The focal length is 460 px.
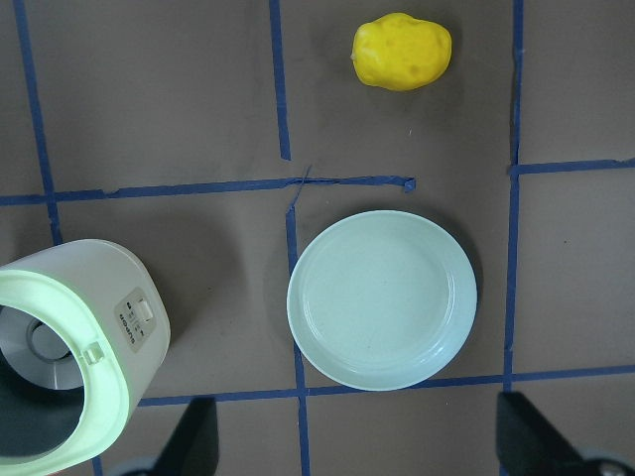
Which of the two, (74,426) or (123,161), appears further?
(123,161)

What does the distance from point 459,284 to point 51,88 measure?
0.459m

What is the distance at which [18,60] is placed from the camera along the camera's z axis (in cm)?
44.3

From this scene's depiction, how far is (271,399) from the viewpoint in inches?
20.73

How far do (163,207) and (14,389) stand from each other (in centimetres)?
22.0

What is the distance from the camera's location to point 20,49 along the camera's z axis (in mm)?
441

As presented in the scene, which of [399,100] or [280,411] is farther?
[280,411]

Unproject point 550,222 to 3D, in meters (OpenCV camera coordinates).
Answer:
(0.243, -0.013, 0.492)

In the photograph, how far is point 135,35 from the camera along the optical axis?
0.442m

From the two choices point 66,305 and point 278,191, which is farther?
point 278,191

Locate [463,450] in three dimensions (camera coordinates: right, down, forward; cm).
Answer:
(16.8, 25.8, 54.7)

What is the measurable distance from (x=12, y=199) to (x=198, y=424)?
45.8 centimetres

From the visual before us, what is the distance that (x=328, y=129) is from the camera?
0.466 metres

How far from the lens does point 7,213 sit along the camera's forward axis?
18.68 inches

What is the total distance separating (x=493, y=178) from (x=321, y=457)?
0.377 metres

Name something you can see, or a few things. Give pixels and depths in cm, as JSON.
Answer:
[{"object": "small grey control panel", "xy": [137, 315], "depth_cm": 40.4}]

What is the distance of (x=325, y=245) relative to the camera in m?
0.474

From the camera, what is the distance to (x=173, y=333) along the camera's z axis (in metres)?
0.507
